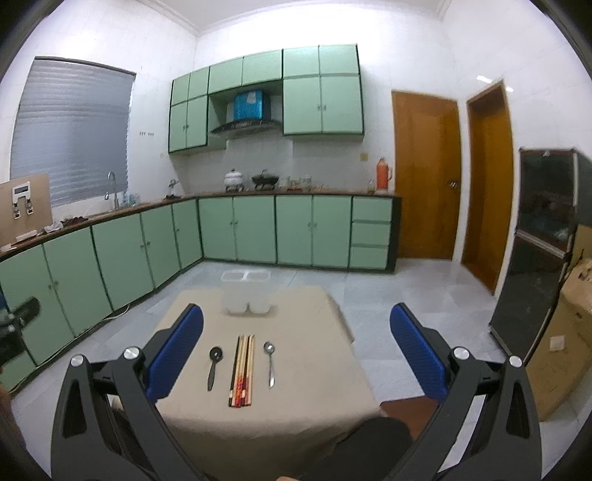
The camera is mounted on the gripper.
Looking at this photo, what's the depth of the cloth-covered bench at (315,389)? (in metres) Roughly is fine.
The depth is 0.42 metres.

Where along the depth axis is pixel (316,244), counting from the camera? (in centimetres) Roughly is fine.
Around 223 centimetres.

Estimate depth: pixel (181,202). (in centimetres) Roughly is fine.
I'd estimate 216 centimetres.

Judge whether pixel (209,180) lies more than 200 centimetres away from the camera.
Yes

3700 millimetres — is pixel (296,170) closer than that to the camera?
Yes

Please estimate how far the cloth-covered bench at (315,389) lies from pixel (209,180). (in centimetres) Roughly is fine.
The distance is about 301 centimetres.

